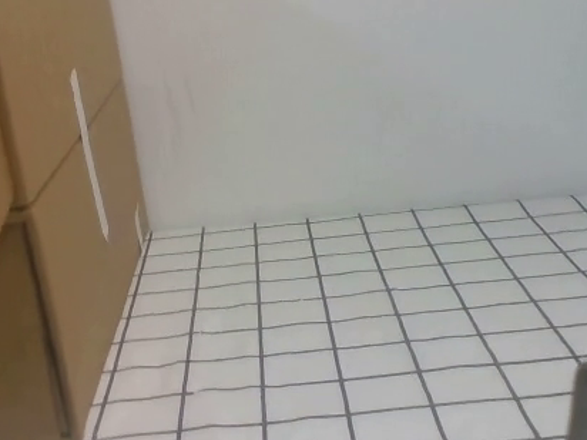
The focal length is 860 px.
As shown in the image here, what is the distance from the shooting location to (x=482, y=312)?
0.58m

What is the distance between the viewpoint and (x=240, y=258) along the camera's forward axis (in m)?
0.72

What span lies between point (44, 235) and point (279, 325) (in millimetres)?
197

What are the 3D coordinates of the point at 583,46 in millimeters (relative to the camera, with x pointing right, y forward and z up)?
(242, 729, 145)

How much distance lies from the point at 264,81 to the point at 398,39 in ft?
0.39

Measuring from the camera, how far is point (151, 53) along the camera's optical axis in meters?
0.73

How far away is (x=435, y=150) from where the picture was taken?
764mm

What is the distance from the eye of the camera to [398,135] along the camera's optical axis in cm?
75.9

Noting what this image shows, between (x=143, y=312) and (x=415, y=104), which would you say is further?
(x=415, y=104)

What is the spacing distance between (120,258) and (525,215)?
0.35m

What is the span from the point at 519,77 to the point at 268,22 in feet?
0.71

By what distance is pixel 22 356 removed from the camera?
0.45 metres

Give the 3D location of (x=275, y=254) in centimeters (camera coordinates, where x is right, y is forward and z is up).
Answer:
(-1.5, 71.9, -2.9)

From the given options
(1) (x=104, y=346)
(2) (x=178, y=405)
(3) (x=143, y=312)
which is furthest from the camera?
(3) (x=143, y=312)

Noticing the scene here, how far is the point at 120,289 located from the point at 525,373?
0.976 feet

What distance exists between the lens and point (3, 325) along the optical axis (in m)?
0.44

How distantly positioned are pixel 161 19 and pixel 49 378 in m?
0.36

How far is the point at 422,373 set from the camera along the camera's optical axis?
0.52m

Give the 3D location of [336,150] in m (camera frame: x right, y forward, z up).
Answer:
(0.038, 0.763, 0.062)

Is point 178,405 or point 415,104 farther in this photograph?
point 415,104

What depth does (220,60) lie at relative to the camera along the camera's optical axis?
28.75 inches

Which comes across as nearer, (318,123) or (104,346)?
(104,346)

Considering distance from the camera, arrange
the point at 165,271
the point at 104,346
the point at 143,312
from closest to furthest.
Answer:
the point at 104,346 → the point at 143,312 → the point at 165,271
